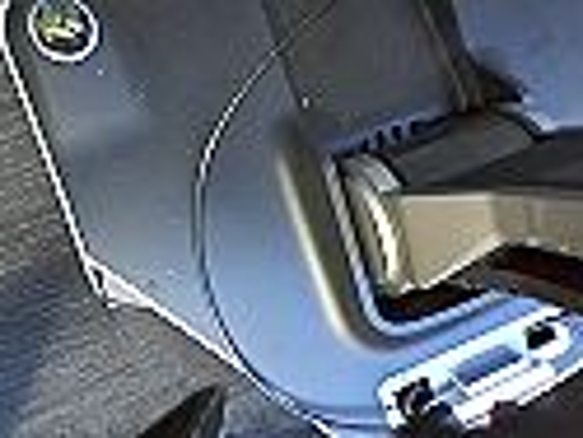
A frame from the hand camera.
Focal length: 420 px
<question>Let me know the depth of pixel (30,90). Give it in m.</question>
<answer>0.345 m or so.</answer>
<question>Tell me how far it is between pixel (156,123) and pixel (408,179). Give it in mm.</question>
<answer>Roughly 221 mm in a straight line.</answer>
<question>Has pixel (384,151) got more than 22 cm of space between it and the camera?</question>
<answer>yes</answer>
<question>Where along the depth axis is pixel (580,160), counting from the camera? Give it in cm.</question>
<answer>It's 25.2 cm away.</answer>
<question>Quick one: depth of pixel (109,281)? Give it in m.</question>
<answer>It's roughly 0.374 m from the lens.</answer>
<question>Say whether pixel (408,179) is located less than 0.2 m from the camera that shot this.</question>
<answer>no</answer>
